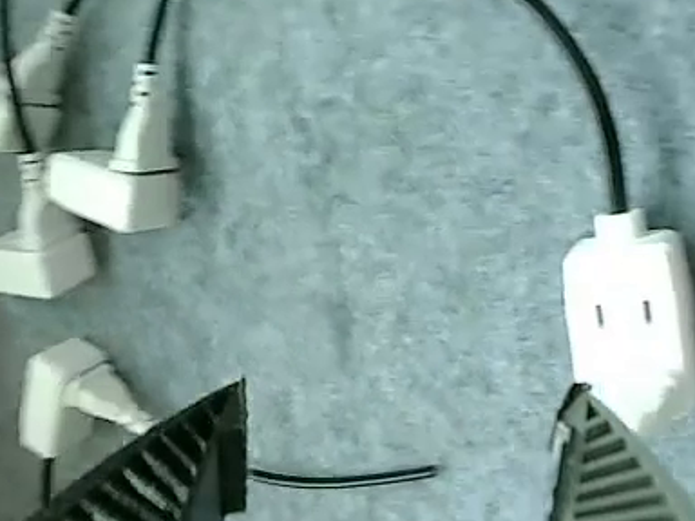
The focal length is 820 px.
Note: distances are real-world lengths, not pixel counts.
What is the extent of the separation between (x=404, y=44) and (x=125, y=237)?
146 millimetres

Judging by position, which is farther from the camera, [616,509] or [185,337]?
[185,337]

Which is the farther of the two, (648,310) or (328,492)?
(328,492)

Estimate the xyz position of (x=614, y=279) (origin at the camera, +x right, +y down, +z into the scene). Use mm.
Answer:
(71, 5, 227)

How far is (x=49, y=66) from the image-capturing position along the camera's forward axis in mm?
331

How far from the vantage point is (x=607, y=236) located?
0.228 metres

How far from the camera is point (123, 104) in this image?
12.66 inches

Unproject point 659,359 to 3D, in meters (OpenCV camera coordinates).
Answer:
(0.083, 0.026, 0.225)

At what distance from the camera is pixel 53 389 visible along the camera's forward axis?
338mm

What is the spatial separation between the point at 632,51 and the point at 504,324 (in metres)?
0.089

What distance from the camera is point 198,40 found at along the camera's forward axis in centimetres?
29.8

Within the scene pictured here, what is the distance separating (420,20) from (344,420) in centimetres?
14.3

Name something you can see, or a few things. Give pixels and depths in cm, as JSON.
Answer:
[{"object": "white outlet socket", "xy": [630, 319], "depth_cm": 22.6}]

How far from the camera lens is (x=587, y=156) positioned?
24.4 centimetres

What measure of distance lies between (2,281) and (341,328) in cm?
15.4

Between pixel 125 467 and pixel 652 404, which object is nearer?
pixel 125 467

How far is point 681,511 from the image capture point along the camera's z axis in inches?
3.89

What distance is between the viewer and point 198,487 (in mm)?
106
